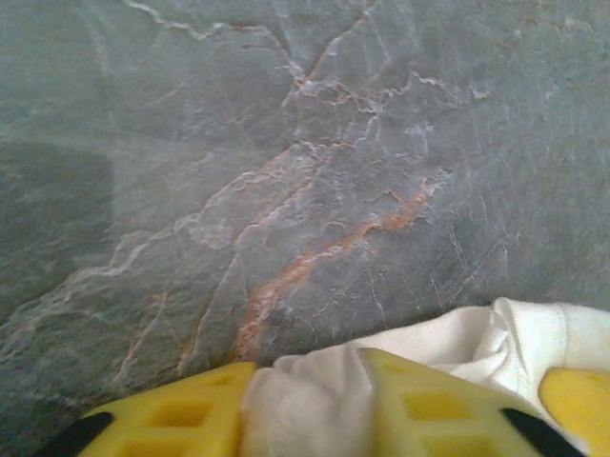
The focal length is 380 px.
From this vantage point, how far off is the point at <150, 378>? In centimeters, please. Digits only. 8.2
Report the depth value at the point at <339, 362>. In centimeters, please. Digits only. 9.0
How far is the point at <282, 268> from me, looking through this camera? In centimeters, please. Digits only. 10.0
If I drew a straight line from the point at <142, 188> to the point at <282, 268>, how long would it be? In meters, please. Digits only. 0.040
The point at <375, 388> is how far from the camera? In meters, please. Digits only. 0.077
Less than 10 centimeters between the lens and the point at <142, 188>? yes
